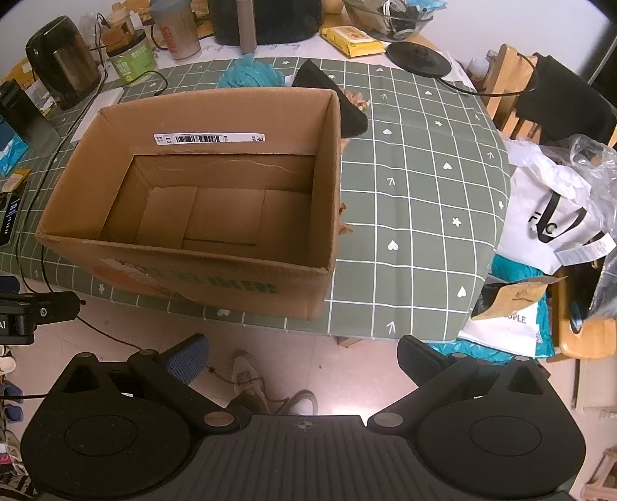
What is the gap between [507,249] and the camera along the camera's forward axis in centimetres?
64.7

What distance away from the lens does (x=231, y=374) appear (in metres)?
0.99

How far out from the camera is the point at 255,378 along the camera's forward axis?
94.7 cm

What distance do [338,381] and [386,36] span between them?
1.08 m

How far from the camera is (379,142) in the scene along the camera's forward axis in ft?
1.33

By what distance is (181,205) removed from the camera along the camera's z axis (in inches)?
14.30

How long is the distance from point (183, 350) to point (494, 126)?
625 millimetres

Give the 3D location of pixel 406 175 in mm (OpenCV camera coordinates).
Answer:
(147, -134, 385)

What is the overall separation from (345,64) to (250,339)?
922 millimetres

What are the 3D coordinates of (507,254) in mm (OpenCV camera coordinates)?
(564, -36, 662)

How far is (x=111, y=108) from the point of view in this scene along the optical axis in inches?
8.90

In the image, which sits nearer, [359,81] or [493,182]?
[493,182]

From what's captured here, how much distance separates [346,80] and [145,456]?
1.917 feet

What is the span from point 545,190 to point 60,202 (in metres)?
0.83

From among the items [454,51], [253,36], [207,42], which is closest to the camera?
[253,36]

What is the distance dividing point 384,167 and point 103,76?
80.0cm

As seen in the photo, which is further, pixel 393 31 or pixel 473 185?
pixel 393 31

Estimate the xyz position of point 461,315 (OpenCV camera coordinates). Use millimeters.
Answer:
(197, 59, 321)

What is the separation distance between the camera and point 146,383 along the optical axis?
0.229 ft

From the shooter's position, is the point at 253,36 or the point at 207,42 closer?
the point at 253,36

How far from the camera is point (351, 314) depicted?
0.32 m

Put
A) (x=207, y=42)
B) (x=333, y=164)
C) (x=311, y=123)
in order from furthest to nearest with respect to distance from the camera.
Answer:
(x=207, y=42) > (x=311, y=123) > (x=333, y=164)

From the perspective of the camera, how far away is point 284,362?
3.318 ft
